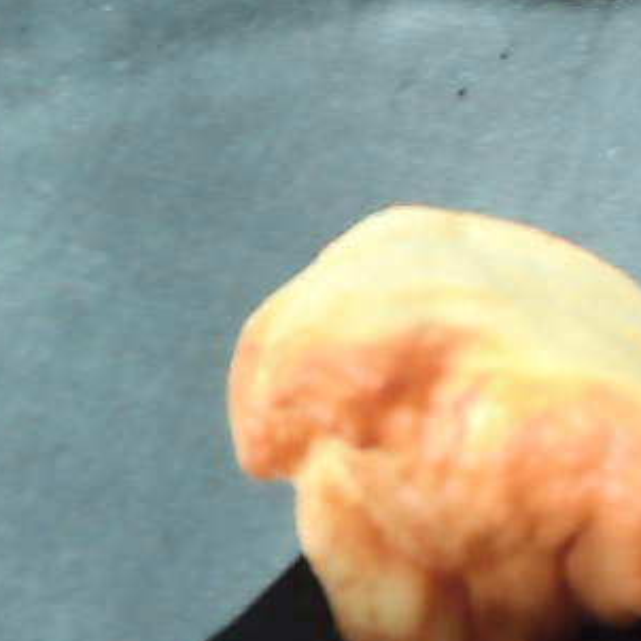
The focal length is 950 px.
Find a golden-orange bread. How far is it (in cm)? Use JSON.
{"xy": [476, 400], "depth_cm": 7.8}
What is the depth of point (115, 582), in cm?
33.3
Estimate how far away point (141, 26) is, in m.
0.420
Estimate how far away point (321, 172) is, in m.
0.371
